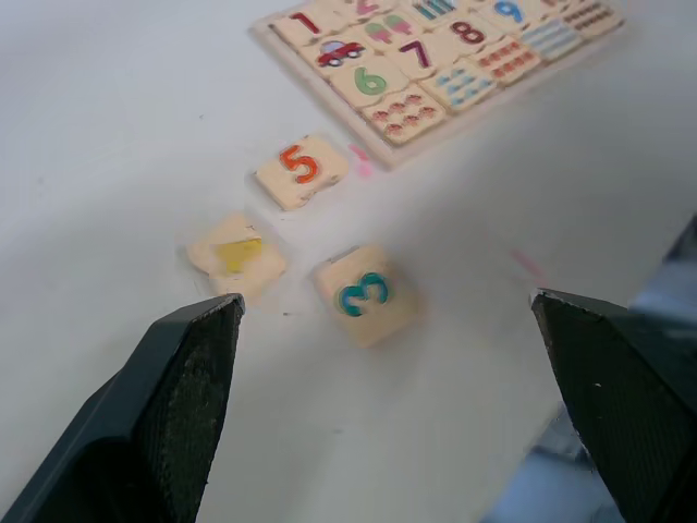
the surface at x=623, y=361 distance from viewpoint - 7.1 cm
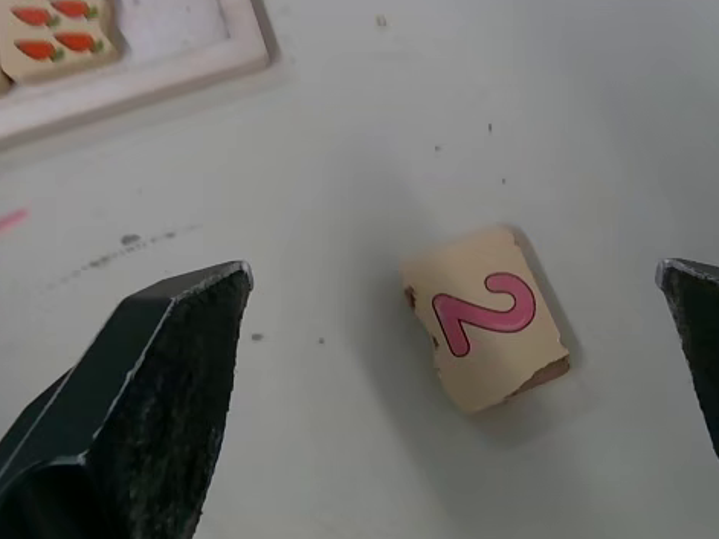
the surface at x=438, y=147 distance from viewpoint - 14.4 cm
